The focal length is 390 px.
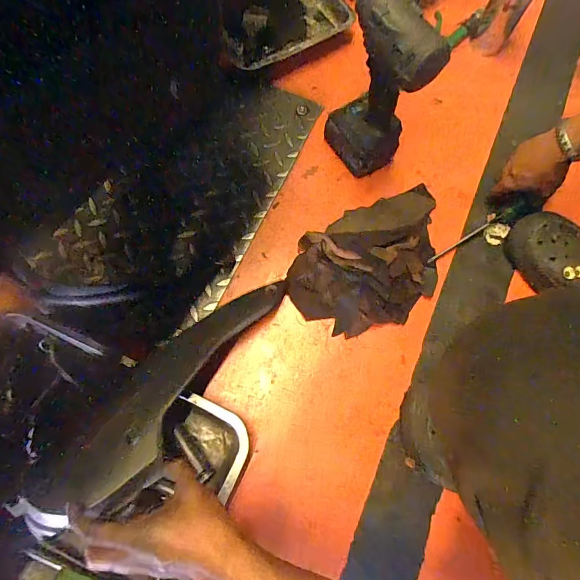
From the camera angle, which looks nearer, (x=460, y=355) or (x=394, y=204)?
(x=460, y=355)

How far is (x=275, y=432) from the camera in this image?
0.530 meters

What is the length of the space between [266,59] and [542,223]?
1.711ft

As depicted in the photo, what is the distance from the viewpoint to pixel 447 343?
567 millimetres

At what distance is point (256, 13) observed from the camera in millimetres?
698

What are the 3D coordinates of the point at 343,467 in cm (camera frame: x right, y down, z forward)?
(7.1, 23.8, 51.6)

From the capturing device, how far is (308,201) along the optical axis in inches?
24.88

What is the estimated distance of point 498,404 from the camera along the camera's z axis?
19.85 inches

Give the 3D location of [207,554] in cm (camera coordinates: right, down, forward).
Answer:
(-7.3, 23.4, 34.2)

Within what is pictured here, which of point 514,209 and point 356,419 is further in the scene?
point 514,209

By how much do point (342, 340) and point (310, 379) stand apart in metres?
0.074

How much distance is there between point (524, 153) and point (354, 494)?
529mm

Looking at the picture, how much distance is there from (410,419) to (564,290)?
27.9 cm

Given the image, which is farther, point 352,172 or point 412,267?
point 352,172

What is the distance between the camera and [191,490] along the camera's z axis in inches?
15.52

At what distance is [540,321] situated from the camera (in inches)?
21.26

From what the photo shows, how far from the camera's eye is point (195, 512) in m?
0.365

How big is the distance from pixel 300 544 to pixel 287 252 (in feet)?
1.293

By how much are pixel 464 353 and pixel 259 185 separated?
40.5 cm

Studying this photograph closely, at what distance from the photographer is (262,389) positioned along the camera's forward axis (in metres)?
0.544

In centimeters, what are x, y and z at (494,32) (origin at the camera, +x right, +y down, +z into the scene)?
(37.4, -46.9, 70.4)
